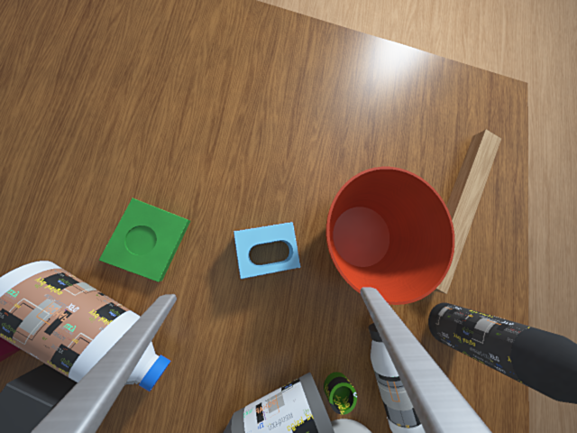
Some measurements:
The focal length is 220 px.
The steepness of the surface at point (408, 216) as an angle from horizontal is 66 degrees.
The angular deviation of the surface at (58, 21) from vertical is 90 degrees.
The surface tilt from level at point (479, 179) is 0 degrees.
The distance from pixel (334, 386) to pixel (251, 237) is 0.21 m.
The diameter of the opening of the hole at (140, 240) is 0.04 m.
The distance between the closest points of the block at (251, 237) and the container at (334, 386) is 0.15 m.
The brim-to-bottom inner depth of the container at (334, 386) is 0.02 m.
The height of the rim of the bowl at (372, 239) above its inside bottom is 0.08 m.
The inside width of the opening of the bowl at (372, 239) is 0.15 m.
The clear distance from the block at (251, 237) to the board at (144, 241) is 0.06 m.
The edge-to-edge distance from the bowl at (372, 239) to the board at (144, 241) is 0.18 m.
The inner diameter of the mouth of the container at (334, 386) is 0.03 m.
